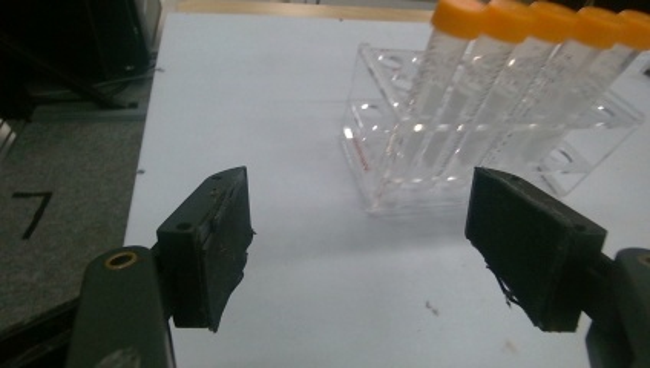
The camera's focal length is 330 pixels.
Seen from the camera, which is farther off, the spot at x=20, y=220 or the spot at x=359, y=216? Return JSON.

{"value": "spot at x=20, y=220"}

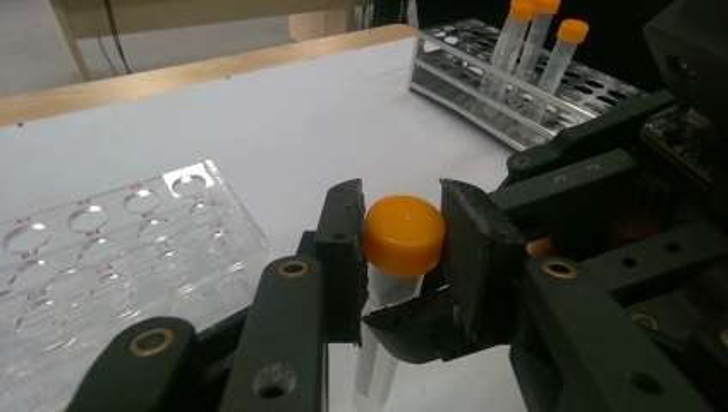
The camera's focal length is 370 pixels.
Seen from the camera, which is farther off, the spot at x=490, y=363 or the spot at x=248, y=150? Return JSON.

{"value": "spot at x=248, y=150"}

